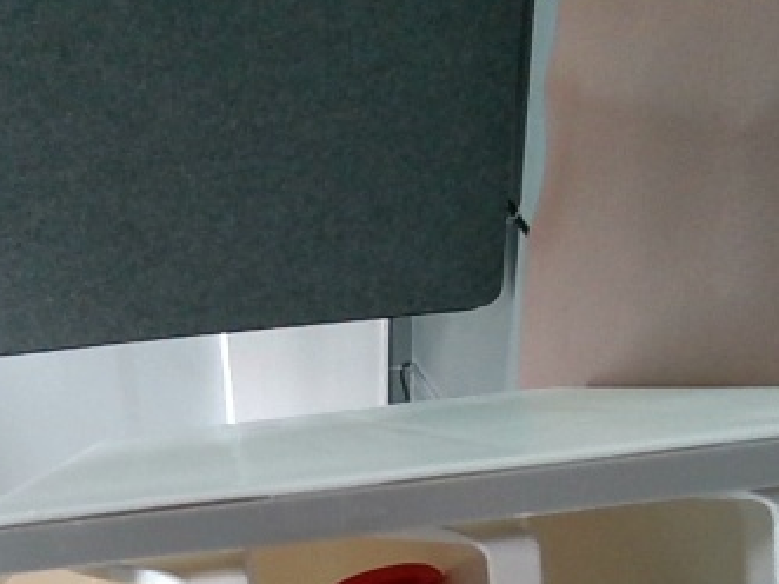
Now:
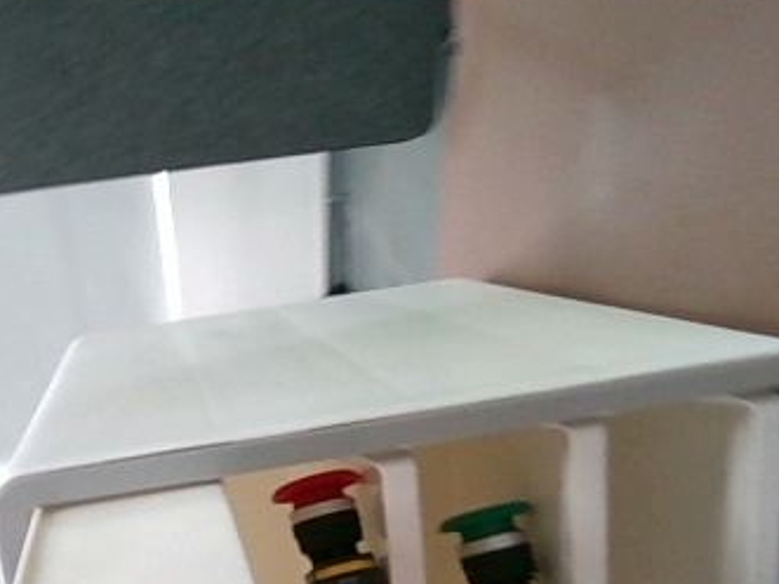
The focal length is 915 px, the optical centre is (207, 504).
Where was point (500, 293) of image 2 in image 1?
[609, 390]
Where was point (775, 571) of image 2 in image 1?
out of view
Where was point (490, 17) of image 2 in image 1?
[586, 97]
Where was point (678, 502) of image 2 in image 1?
out of view
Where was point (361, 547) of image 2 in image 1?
out of view
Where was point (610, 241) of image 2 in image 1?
[758, 314]
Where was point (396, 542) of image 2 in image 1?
out of view
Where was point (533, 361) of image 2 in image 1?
[695, 419]
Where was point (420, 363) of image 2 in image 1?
[529, 430]
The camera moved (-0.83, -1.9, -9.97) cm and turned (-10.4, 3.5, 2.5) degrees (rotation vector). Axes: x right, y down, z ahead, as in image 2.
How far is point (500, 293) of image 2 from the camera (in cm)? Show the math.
Match in image 1: (609, 390)
Lens distortion: small
Corrected for the turn = (609, 390) rotated by (10.4, -3.5, -2.5) degrees = (550, 204)
Parallax in y = 204 - 293 = -89 px
Pixels from centre = 204 - 504 = -300 px
Depth = (focal length · move down - pixels from centre · move ahead) / parallax = (915 · (-1.9) - (-300) · (-9.97)) / (-89) = (-1738.5 - 2991) / (-89) = -4729.5 / (-89) = 53.1 cm
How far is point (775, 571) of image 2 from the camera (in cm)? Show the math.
Match in image 1: out of view, so can't triangulate
Depth ≈ 33.2 cm
